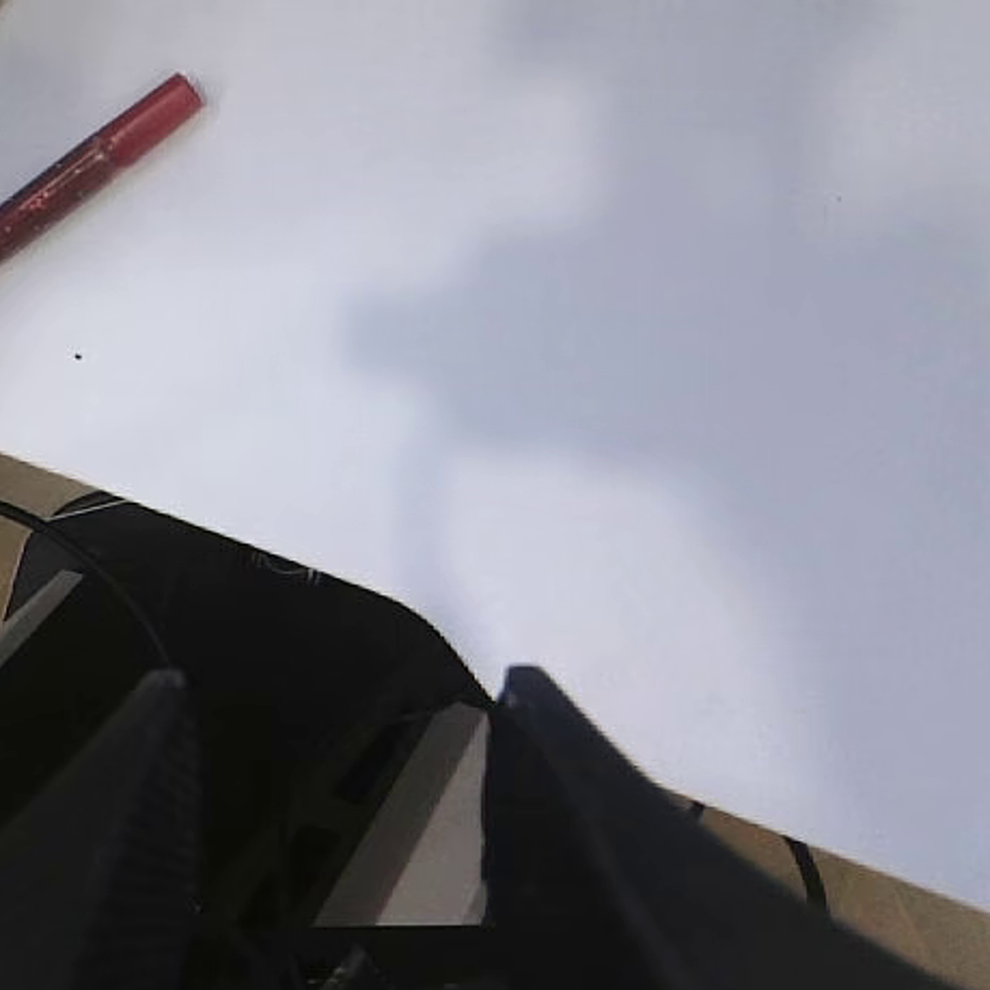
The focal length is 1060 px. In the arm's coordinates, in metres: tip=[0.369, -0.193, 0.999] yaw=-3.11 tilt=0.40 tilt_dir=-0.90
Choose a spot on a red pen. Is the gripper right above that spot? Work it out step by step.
Red pen: pixel (132, 134)
Where the gripper would land: (486, 486)
Gap right in the image ≈ -0.114 m
Gap up in the image ≈ 0.109 m
Image right, in the arm's axes = (cos(yaw), sin(yaw)) = (cos(-3.11), sin(-3.11)) = (-1.000, -0.032)
Image up, in the arm's axes = (-sin(yaw), cos(yaw)) = (0.032, -1.000)
Move = gap right × image right + gap up × image up = -0.114 × (-1.000, -0.032) + 0.109 × (0.032, -1.000) = (0.117, -0.105) m
Target = tip + move = (0.369, -0.193) + (0.117, -0.105) = (0.486, -0.298) m
Distance to move = √(0.117² + (-0.105)²) = 0.157 m
Lined up (within 0.02 m)? 0.157 ≥ 0.02, so no
